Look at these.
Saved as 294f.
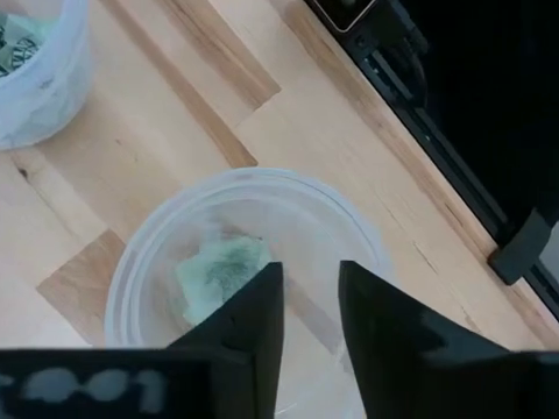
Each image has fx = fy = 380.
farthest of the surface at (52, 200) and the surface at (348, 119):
The surface at (348, 119)
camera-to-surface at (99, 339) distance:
7.7 inches
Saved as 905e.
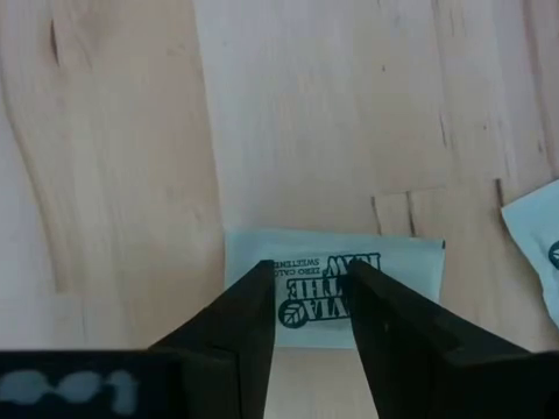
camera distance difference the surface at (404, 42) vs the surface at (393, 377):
0.9 inches
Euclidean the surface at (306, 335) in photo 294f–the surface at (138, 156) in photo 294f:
5.6 inches
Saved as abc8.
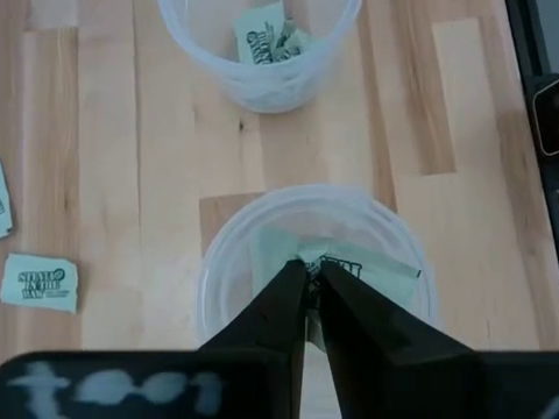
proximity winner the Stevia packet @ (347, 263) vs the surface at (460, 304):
The Stevia packet @ (347, 263)
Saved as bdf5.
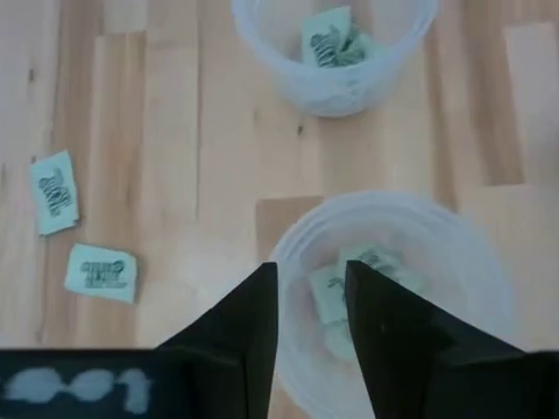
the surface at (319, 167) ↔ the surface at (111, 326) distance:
7.3 inches
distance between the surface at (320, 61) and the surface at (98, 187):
7.4 inches
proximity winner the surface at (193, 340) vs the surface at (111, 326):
The surface at (193, 340)
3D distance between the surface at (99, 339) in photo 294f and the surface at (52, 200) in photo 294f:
3.0 inches
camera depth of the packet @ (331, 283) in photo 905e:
4.0 inches
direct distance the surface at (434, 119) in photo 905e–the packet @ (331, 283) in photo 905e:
2.0 inches
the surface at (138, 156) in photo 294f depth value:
8.3 inches
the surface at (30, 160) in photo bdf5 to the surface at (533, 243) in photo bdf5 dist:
14.6 inches
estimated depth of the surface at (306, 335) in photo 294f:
8.9 inches
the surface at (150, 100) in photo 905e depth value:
4.0 inches
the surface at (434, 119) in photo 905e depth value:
3.9 inches
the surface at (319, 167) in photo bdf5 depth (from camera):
10.4 inches
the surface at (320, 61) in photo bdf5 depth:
9.7 inches
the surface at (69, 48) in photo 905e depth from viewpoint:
4.0 inches
